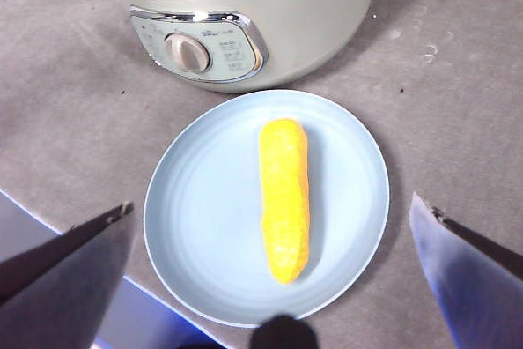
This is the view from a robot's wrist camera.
In the pointing direction, the distance still to close between the jaws and the plate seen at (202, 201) is 0.187 meters.
Aligning the TCP with the plate requires a shift to the left.
The along-axis distance from the fingertips to the corn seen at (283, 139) works out to 0.181 meters.
To be in line with the corn, the fingertips should slide 0.005 meters to the right.
